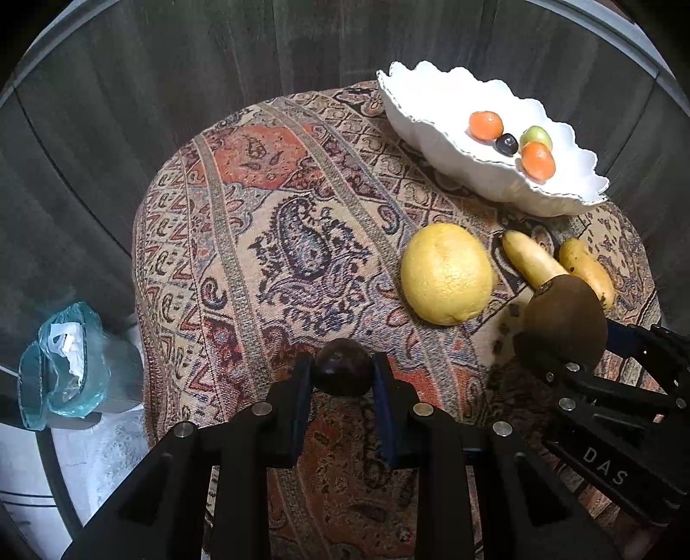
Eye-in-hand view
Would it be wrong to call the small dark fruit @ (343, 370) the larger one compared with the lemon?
Yes.
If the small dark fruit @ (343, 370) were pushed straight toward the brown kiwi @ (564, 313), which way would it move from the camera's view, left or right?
Right.
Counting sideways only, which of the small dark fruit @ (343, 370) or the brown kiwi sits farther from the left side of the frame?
The brown kiwi.
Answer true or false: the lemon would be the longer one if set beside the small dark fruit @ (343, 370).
True.
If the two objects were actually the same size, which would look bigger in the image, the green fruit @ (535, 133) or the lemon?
The lemon.
